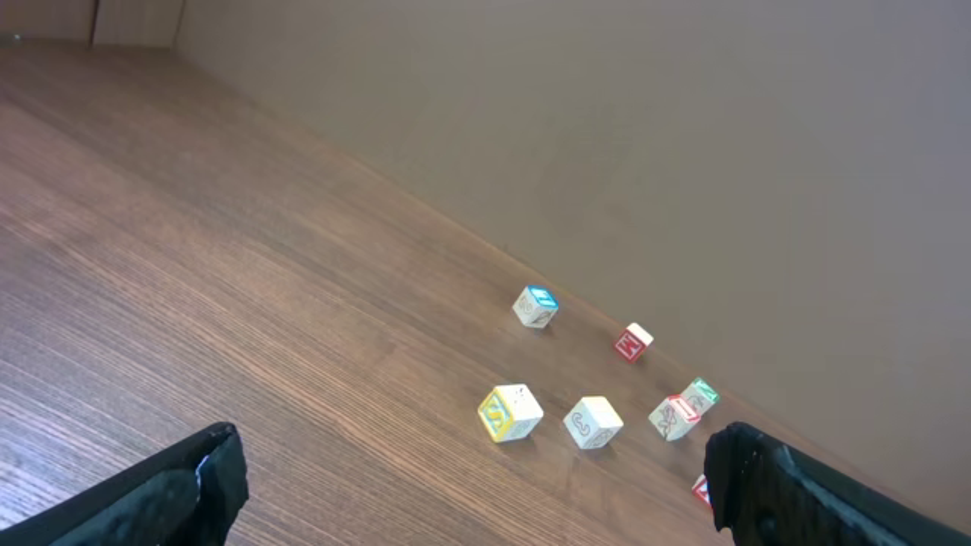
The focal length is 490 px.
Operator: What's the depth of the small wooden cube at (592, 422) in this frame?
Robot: 385 mm
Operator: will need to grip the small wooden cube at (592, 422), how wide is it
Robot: 40 mm
